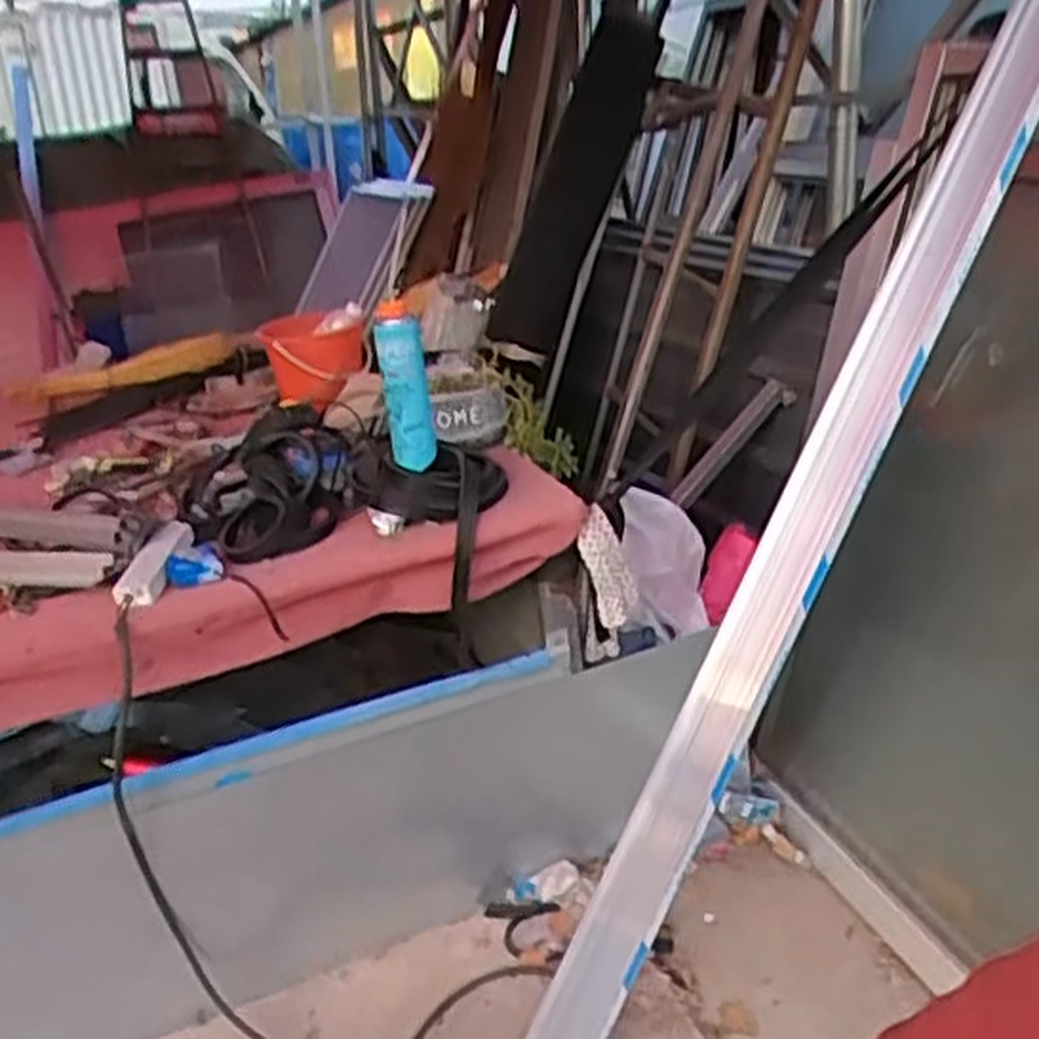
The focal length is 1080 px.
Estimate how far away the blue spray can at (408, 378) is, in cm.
163.1
